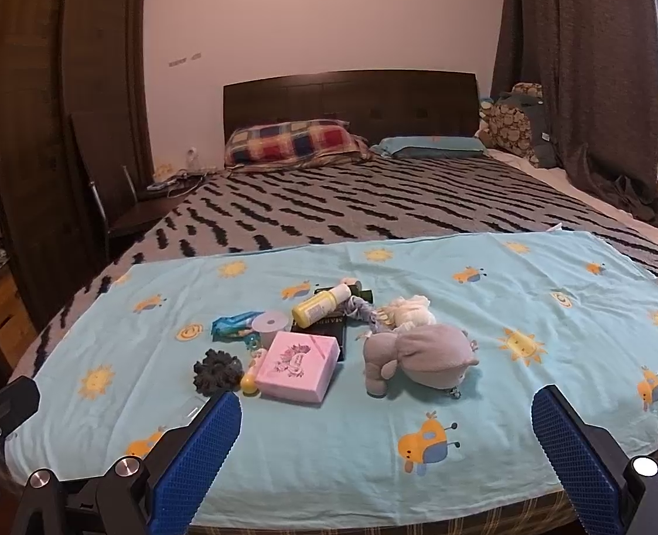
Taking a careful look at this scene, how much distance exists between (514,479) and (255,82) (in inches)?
84.96

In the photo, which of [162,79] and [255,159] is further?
[162,79]

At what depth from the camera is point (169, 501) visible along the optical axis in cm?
6.4

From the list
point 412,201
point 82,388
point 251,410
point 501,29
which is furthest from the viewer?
point 501,29

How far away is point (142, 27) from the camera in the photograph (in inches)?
67.56

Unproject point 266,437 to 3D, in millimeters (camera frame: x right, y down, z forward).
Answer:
(-68, 168, 332)

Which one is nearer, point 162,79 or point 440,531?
point 440,531

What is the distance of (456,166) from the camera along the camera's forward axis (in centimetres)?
157.0

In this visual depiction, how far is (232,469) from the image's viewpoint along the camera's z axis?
0.303m

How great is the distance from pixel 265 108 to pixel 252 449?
6.501 ft

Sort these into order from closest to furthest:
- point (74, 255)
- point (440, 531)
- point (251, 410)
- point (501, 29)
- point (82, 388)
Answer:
point (440, 531)
point (251, 410)
point (82, 388)
point (74, 255)
point (501, 29)

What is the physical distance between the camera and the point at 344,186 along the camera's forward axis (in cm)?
128.1

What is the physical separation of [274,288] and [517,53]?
2095 mm

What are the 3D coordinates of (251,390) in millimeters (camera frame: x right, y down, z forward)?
(-92, 138, 391)

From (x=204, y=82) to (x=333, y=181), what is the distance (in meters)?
1.257

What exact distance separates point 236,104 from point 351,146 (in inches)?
32.16

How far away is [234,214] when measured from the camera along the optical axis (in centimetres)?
114.9

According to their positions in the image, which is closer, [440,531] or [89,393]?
[440,531]

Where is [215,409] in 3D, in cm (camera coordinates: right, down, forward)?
(-3.5, 4.1, 9.8)

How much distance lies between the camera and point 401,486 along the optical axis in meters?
0.279

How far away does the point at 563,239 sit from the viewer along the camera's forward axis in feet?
2.293

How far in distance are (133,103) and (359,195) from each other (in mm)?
1718

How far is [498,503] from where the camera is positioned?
10.26 inches
